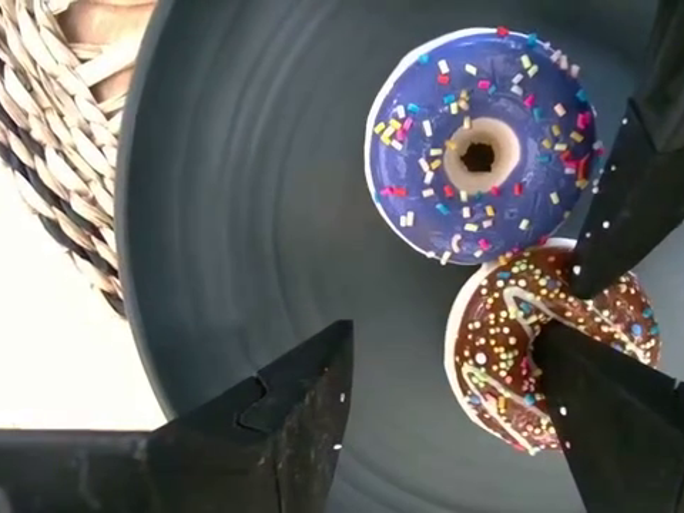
### For my lab report, what is the width of the purple sprinkled donut at pixel (482, 148)?
~4.6 centimeters

### Calculate the distance from the black plate at pixel (264, 255) to the purple sprinkled donut at pixel (482, 148).
~5.2 centimeters

### I want to know how far the brown sprinkled donut at pixel (515, 297) is from the camera.
~9.6 centimeters

